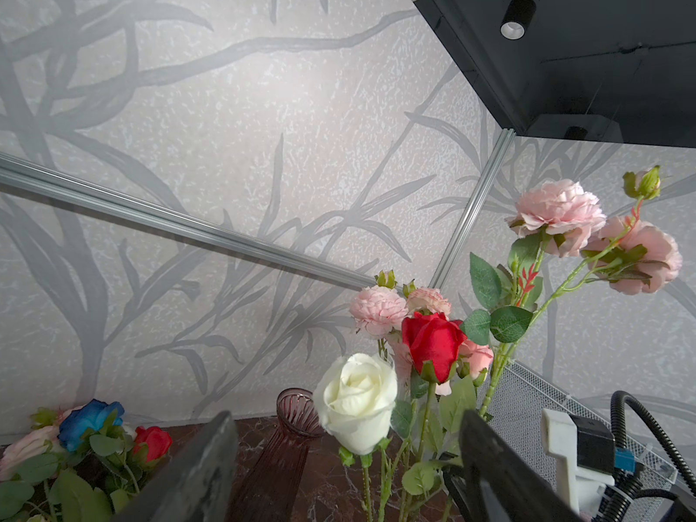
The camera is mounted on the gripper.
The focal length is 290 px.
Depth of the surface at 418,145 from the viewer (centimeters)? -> 75.2
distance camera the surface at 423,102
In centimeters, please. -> 71.0
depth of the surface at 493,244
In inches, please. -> 35.0
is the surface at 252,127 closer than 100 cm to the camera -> yes
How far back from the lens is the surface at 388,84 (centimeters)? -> 64.2
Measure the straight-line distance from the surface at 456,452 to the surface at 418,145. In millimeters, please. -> 634
